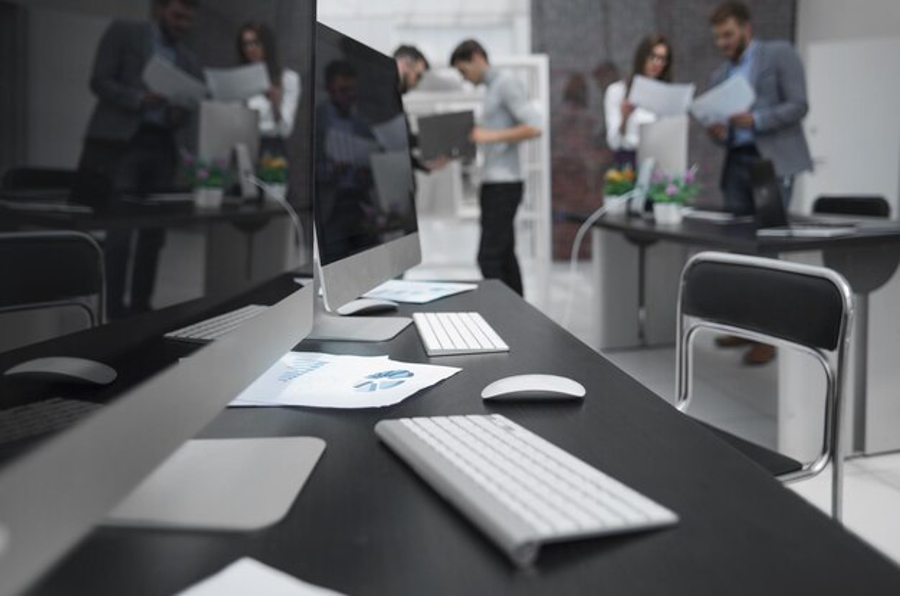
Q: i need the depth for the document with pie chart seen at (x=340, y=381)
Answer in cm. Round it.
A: Roughly 138 cm.
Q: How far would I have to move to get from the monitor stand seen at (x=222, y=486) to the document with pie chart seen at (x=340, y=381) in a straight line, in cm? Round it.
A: Roughly 35 cm.
